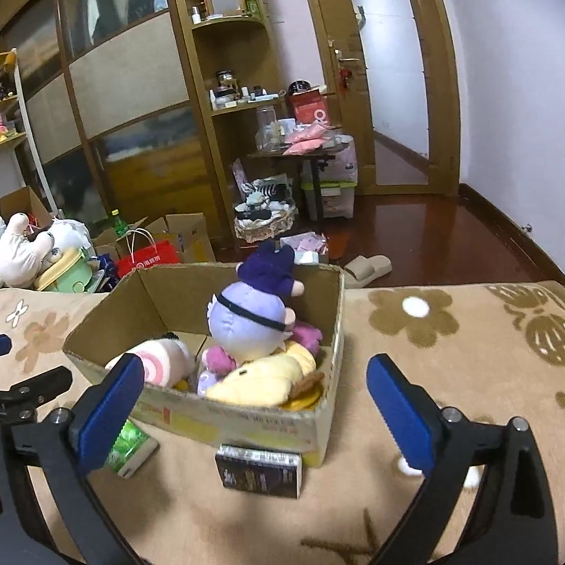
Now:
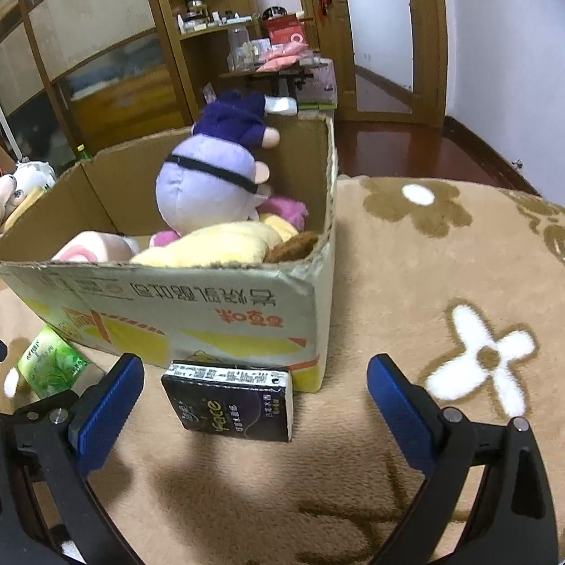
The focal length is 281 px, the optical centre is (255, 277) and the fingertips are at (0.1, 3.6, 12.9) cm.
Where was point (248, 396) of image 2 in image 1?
[273, 470]
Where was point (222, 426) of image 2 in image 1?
[252, 487]
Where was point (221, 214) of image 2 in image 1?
[260, 347]
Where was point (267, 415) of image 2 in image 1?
[284, 482]
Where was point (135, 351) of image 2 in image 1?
[188, 432]
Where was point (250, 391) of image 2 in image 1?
[274, 468]
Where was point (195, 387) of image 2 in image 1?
[238, 463]
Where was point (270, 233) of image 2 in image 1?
[294, 370]
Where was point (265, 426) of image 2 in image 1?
[282, 488]
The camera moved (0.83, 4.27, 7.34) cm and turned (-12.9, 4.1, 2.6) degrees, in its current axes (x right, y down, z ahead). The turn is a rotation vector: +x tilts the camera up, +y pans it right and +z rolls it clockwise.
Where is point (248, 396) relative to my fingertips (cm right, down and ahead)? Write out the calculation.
Match in image 1: (273, 470)
Lens distortion: too large to triangulate
Depth by eye: about 11.9 cm
Right of the camera: about -0.3 cm
Down from the camera: about 5.4 cm
From the fingertips = (right, down, depth) - fingertips = (-0.3, 5.4, 11.9) - (0.1, 3.6, 12.9) = (-0.4, 1.8, -1.0) cm
Would closing now pinch that exact spot? maybe
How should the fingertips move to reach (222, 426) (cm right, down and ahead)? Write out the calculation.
Match in image 1: (252, 487)
Lens distortion: too large to triangulate
Depth by eye: about 13.5 cm
Right of the camera: about -1.8 cm
Down from the camera: about 8.0 cm
From the fingertips = (right, down, depth) - fingertips = (-1.8, 8.0, 13.5) - (0.1, 3.6, 12.9) = (-1.9, 4.4, 0.6) cm
Would closing now pinch that exact spot? no
